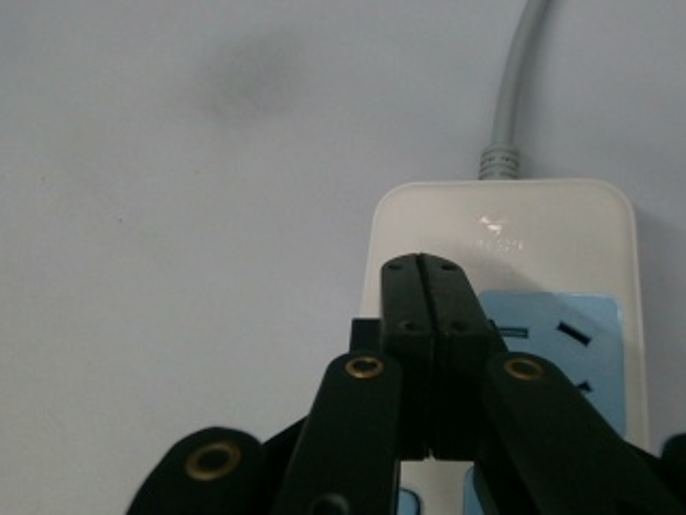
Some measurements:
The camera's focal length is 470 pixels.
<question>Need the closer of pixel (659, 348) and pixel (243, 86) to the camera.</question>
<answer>pixel (659, 348)</answer>
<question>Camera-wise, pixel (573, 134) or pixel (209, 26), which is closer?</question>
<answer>pixel (573, 134)</answer>
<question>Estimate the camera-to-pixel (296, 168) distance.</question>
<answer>about 18.9 cm</answer>
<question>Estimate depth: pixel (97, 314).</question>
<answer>about 19.7 cm</answer>
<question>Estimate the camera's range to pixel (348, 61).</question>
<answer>about 20.0 cm</answer>
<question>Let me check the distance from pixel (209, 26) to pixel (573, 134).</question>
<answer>about 18.5 cm</answer>
